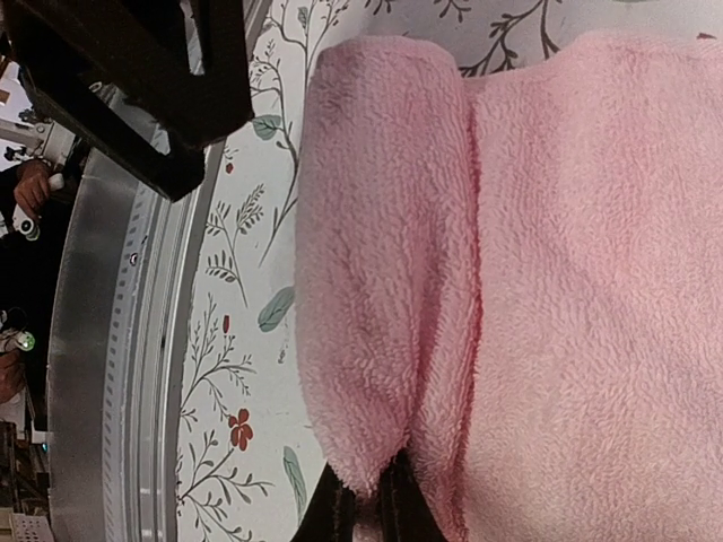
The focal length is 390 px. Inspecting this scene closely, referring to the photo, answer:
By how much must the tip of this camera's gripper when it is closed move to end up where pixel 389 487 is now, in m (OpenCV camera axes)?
(0.004, -0.005, -0.019)

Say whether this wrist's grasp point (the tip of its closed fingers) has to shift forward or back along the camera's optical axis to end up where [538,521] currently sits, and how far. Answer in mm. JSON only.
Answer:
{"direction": "back", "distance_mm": 25}

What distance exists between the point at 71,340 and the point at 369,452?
18.63 inches

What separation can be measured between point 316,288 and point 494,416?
5.3 centimetres

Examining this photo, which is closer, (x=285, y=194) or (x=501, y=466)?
(x=501, y=466)

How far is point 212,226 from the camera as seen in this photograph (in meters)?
0.197

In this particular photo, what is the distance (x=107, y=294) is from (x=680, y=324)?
0.379 m

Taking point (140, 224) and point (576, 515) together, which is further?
point (140, 224)

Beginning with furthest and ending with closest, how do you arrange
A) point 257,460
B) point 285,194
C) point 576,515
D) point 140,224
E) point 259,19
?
1. point 140,224
2. point 259,19
3. point 285,194
4. point 257,460
5. point 576,515

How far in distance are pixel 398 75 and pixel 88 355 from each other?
0.383 metres

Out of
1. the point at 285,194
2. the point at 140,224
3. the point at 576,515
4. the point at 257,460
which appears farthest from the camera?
the point at 140,224

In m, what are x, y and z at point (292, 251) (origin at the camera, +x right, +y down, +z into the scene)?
(-0.028, -0.007, 0.152)

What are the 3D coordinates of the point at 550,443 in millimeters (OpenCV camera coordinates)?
(41, 38, 72)

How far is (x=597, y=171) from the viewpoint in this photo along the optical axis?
0.261 ft

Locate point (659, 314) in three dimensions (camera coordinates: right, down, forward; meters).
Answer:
(0.063, 0.010, 0.065)

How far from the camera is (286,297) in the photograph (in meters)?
0.149

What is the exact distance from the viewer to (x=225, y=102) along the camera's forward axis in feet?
0.248

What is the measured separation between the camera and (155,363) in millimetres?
211

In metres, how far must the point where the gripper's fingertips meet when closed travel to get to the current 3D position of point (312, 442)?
0.040

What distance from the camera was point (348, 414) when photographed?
0.085 meters

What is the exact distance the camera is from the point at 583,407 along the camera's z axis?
7.0 cm

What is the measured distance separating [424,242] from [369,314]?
0.022 meters

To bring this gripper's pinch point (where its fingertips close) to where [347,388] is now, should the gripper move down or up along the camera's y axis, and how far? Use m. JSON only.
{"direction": "up", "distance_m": 0.024}

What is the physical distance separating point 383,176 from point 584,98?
0.196ft

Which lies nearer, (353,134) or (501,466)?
(501,466)

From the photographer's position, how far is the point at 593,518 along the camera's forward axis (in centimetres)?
6.1

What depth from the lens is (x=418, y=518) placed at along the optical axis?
0.061 meters
